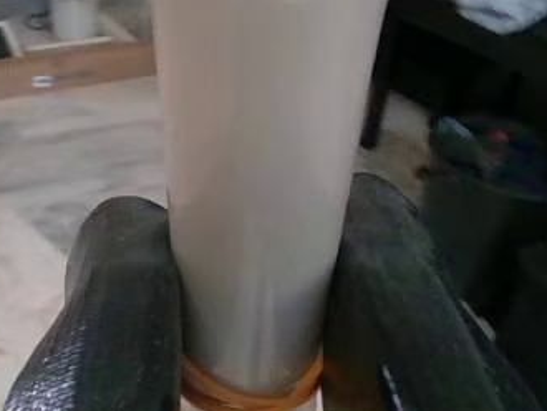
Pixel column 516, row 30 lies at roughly 1.30 m from the camera.
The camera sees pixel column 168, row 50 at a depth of 0.06 m.
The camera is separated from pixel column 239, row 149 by 0.07 m.
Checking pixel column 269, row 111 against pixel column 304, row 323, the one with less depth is pixel column 269, row 111.
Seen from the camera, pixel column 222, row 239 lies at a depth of 0.07 m.
